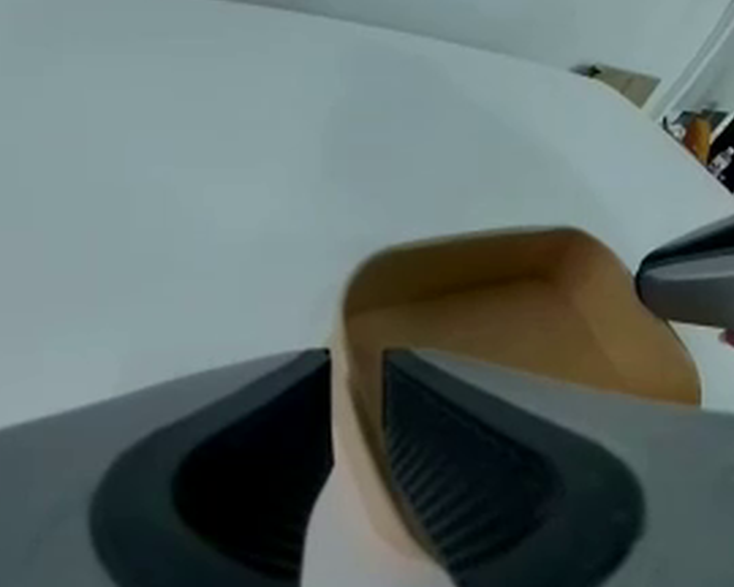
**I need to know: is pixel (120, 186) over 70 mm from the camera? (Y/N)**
Y

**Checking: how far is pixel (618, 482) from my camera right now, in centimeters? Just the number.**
5.6

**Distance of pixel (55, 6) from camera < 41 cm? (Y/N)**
Y

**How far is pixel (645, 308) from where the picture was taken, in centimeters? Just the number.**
19.7

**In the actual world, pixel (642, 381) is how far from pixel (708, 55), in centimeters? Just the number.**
167.1

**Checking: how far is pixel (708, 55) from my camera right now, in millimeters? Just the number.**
1081

